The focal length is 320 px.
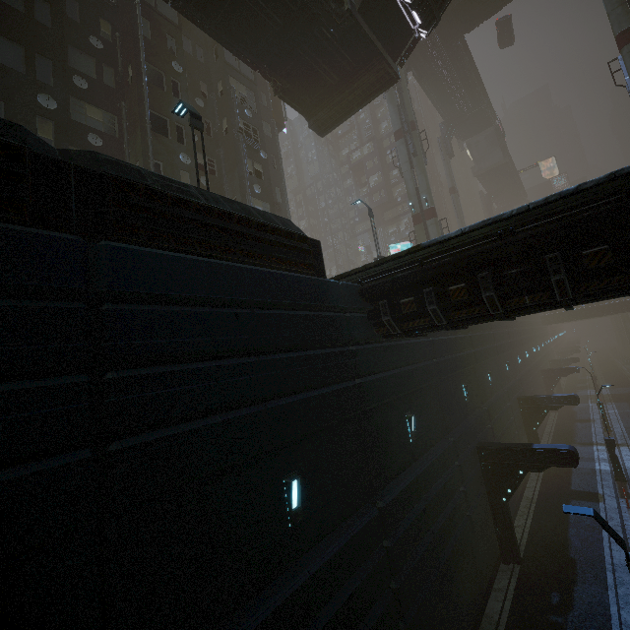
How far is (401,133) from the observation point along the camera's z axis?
102ft

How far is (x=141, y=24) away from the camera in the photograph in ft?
55.9

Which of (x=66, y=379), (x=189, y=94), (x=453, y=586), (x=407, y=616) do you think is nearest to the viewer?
(x=66, y=379)

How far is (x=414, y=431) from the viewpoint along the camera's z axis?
10.6 m

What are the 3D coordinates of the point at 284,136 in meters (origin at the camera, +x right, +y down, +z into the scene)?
(-6.45, -38.36, 67.62)

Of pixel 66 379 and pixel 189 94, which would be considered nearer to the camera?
pixel 66 379

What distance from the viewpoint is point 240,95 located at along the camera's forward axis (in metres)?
22.8

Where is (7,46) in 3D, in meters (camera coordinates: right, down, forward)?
(-12.40, -10.81, 12.70)

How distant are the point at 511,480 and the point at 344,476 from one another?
1048 cm

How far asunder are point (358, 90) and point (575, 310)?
49529 mm

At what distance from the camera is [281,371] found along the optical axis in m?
6.49

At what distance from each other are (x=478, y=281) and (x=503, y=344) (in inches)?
798

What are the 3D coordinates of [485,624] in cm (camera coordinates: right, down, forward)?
(592, 1073, 1091)

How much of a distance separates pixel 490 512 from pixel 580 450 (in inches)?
628

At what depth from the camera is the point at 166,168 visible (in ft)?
55.1

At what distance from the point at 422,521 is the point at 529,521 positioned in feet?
37.8

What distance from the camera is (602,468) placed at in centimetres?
2098

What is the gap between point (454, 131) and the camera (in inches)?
1812

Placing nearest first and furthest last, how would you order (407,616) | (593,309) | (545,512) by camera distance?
(407,616), (545,512), (593,309)

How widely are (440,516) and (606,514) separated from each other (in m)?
12.3

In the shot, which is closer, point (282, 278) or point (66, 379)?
point (66, 379)

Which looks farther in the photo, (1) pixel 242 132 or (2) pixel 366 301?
(1) pixel 242 132

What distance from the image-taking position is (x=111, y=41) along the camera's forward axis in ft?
58.1
